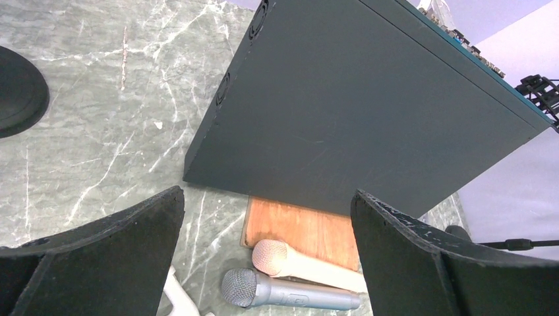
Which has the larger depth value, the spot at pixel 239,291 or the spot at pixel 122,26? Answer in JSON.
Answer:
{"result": "spot at pixel 122,26"}
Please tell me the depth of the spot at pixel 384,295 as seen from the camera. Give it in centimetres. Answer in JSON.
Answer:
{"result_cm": 10.2}
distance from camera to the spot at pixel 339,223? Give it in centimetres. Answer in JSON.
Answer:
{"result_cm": 50.1}
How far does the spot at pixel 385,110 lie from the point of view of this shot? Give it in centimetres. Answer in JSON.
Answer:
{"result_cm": 33.1}
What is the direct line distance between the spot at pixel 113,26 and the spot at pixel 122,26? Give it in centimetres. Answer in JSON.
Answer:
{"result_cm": 1.3}
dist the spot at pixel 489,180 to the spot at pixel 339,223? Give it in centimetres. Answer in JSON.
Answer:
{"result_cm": 53.6}
